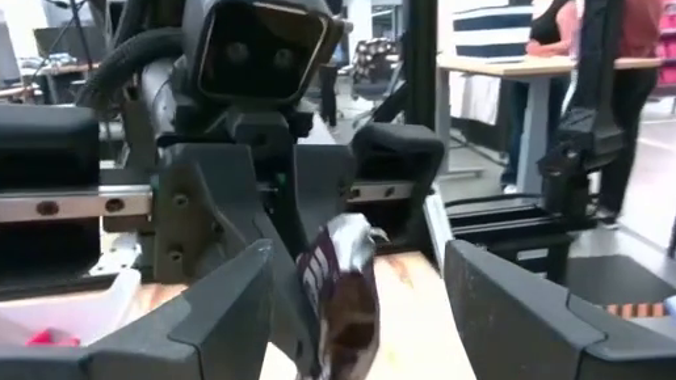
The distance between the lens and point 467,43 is 2483 mm.
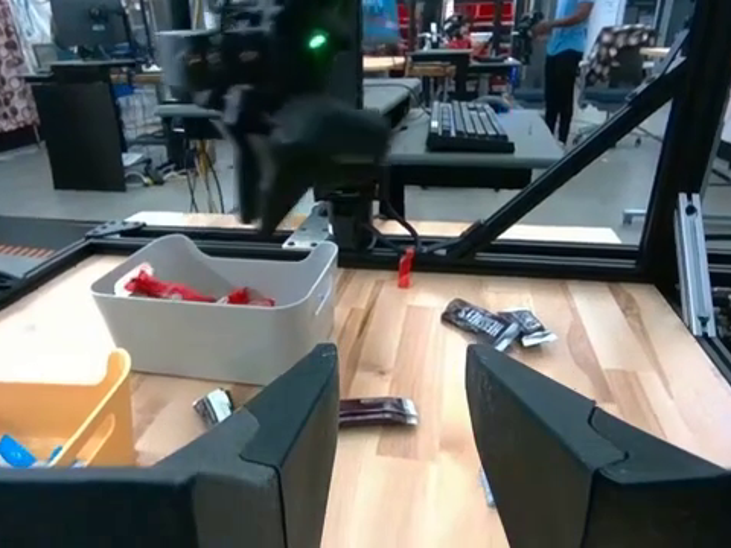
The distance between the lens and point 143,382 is 421 mm.
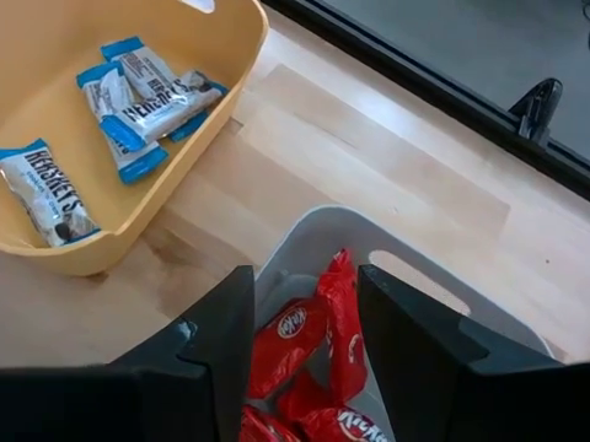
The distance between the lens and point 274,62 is 338 mm.
